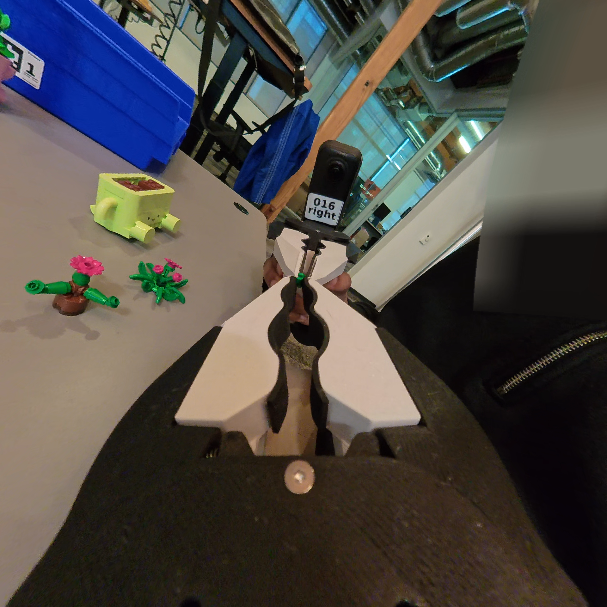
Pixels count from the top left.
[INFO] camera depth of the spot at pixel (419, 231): 116.0 inches
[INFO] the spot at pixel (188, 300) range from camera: 9.3 inches
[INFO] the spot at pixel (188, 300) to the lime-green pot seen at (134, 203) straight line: 3.6 inches
